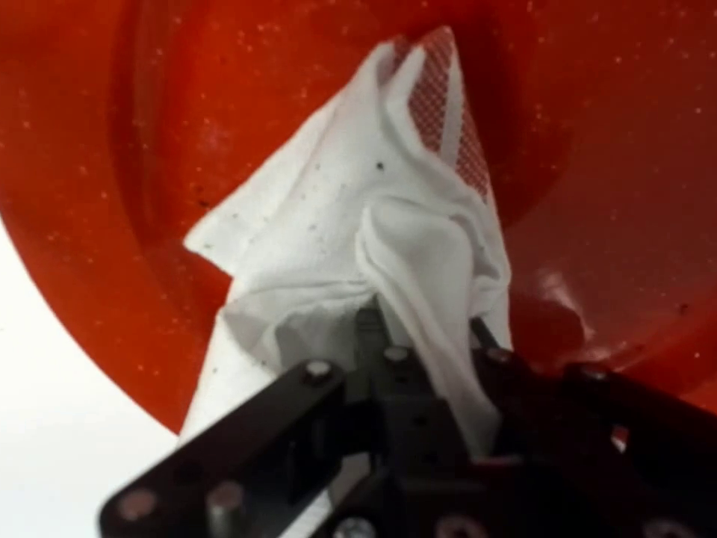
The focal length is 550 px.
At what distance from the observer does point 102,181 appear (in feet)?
0.52

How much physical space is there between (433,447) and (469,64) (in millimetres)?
103

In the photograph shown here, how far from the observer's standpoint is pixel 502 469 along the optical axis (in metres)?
0.10

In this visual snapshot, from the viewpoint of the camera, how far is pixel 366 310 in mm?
156

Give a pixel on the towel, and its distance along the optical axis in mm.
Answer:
[312, 209], 146 mm

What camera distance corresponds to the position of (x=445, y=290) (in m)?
0.14

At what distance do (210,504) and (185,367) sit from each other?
0.12 metres

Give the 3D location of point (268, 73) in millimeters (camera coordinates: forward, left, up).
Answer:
(149, 25, 54)

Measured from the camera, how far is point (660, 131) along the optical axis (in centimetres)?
15.5

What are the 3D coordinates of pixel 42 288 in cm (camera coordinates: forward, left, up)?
(17.0, 10.2, -0.6)

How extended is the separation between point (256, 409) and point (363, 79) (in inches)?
3.43

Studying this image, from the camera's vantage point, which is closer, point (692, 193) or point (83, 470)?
point (692, 193)

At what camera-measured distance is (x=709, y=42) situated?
0.14m

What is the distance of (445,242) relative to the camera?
0.463ft

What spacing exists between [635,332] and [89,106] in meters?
0.18

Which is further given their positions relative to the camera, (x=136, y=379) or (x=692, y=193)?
(x=136, y=379)

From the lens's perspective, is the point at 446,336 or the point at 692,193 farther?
the point at 692,193

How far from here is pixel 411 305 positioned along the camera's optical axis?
0.13m

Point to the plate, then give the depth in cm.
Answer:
(51,187), 15.6 cm
